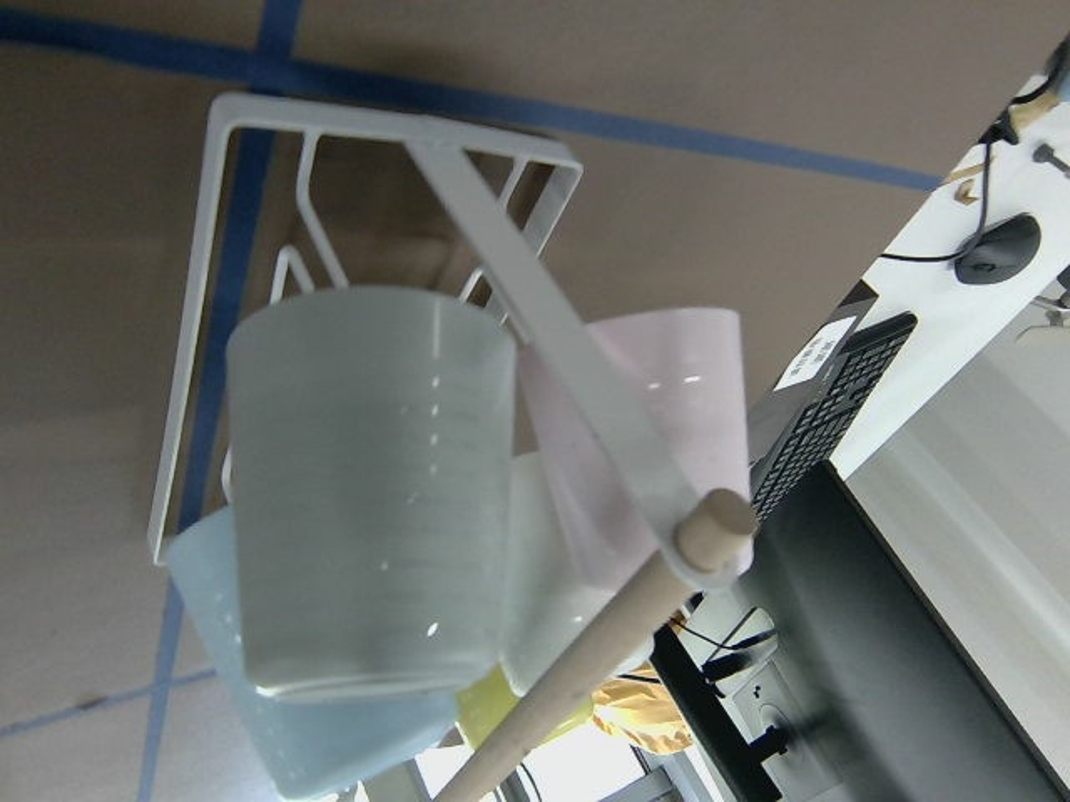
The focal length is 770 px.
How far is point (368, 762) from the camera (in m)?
0.21
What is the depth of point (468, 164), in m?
0.25
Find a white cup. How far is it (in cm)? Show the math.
Position in the image: (373, 391)
Endpoints: (371, 288), (371, 694)
Size in the image = 694 - 288 = 406 px
Physical size ≈ 8.9 cm
Distance = focal length × physical size / size in the image = 770 × 8.9 / 406 = 16.9 cm
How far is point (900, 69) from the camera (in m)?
0.36
